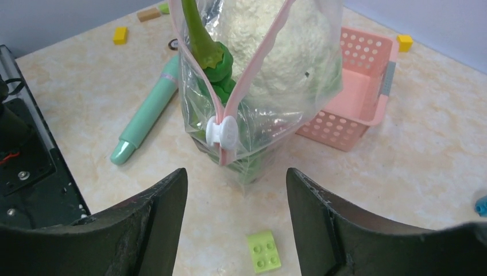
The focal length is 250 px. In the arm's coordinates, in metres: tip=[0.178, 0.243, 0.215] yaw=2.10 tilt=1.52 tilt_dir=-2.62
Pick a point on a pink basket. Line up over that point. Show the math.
Pink basket: at (378, 53)
Spot straight below the gripper: (240, 253)
Error right in the image ≈ 0.247 m
Error up in the image ≈ 0.315 m
Image right, in the arm's axes = (cos(yaw), sin(yaw)) = (cos(2.10), sin(2.10)) = (-0.505, 0.863)
Image up, in the arm's axes = (-sin(yaw), cos(yaw)) = (-0.863, -0.505)
Move = error right · image right + error up · image up = 0.247 · (-0.505, 0.863) + 0.315 · (-0.863, -0.505) = (-0.397, 0.054) m
New position = tip + move = (0.178, 0.243) + (-0.397, 0.054) = (-0.219, 0.297) m
Distance to move = √((-0.397)² + 0.054²) = 0.401 m
Already lined up (within 0.02 m)? 0.401 ≥ 0.02, so no
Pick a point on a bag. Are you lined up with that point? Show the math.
Bag: at (247, 107)
Spot straight below the gripper: (240, 253)
Error right in the image ≈ 0.007 m
Error up in the image ≈ 0.043 m
Image right, in the arm's axes = (cos(yaw), sin(yaw)) = (cos(2.10), sin(2.10)) = (-0.505, 0.863)
Image up, in the arm's axes = (-sin(yaw), cos(yaw)) = (-0.863, -0.505)
Move = error right · image right + error up · image up = 0.007 · (-0.505, 0.863) + 0.043 · (-0.863, -0.505) = (-0.041, -0.016) m
New position = tip + move = (0.178, 0.243) + (-0.041, -0.016) = (0.137, 0.227) m
Distance to move = √((-0.041)² + (-0.016)²) = 0.044 m
Lined up (within 0.02 m)? 0.044 ≥ 0.02, so no
